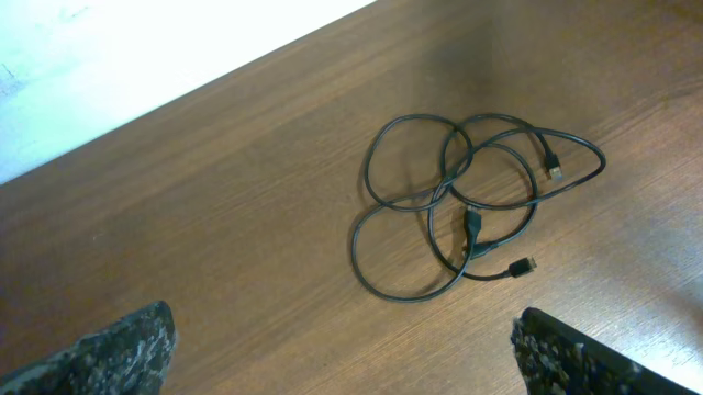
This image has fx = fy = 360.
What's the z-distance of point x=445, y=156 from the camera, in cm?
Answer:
49.6 centimetres.
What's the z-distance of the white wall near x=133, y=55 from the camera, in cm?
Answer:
50.2 centimetres.
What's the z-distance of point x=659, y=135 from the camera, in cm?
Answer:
47.7 centimetres.
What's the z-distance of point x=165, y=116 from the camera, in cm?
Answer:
57.5 centimetres.
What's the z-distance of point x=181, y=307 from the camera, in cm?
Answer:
44.7 centimetres.
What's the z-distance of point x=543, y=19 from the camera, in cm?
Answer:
58.1 centimetres.
